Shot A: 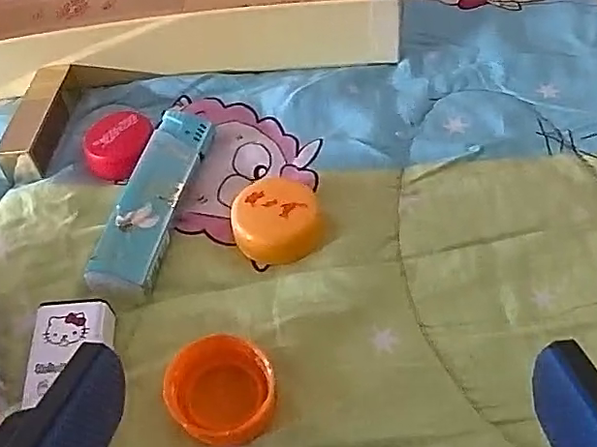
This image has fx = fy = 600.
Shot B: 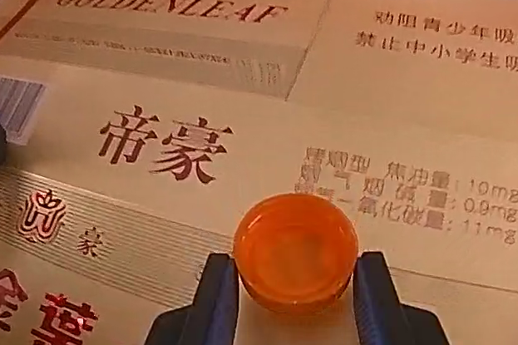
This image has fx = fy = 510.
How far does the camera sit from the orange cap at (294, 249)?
~12.3 centimeters
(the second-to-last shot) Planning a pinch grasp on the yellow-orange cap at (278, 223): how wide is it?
~3.0 centimeters
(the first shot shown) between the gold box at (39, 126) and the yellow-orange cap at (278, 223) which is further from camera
the gold box
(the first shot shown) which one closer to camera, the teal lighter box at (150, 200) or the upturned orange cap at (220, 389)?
the upturned orange cap
